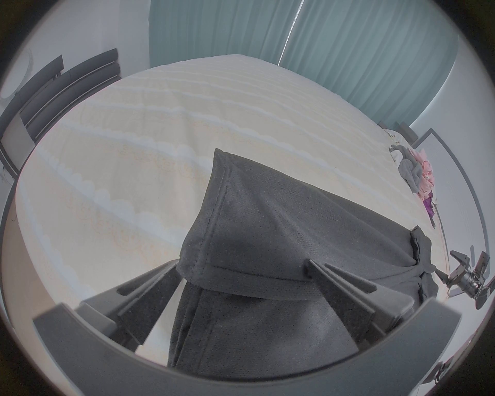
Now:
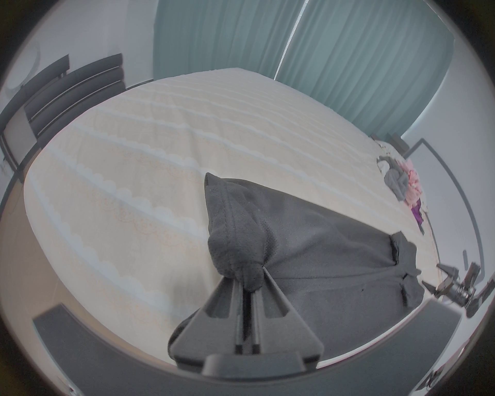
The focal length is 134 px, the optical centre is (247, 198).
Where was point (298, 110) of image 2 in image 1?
[307, 94]
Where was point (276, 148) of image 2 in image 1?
[290, 132]
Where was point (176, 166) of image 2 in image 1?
[166, 156]
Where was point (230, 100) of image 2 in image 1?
[233, 82]
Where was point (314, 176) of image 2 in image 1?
[336, 166]
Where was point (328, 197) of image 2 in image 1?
[352, 190]
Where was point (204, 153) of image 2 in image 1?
[202, 139]
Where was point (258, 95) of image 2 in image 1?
[262, 78]
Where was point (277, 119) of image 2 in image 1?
[287, 102]
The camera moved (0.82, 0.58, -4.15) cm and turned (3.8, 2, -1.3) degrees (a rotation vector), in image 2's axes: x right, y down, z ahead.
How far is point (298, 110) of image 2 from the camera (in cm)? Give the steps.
Same point in image 1: (307, 94)
Lens distortion: too large to triangulate
Depth by eye ≈ 46.5 cm
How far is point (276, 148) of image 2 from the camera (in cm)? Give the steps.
Same point in image 1: (290, 132)
Lens distortion: too large to triangulate
Depth by eye ≈ 25.1 cm
